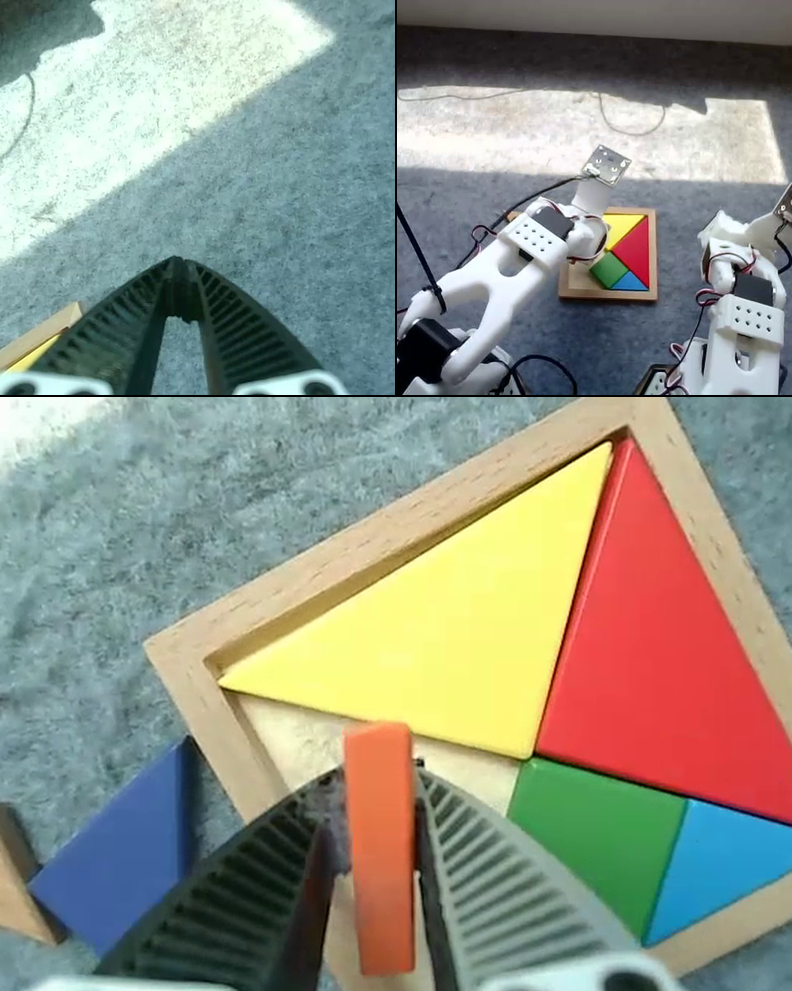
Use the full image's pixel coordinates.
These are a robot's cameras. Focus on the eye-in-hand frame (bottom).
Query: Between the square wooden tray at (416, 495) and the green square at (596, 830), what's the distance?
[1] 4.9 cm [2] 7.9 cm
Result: [2]
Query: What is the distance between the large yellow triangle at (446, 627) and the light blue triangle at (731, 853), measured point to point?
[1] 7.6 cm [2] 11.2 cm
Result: [1]
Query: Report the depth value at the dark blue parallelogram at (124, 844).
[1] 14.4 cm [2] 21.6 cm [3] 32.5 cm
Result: [1]
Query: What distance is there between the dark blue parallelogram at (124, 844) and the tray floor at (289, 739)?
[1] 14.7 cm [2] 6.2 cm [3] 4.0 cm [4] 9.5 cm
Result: [3]
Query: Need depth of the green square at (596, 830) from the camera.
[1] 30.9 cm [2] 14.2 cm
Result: [2]
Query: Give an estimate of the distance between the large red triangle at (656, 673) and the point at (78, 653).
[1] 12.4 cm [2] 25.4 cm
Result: [1]
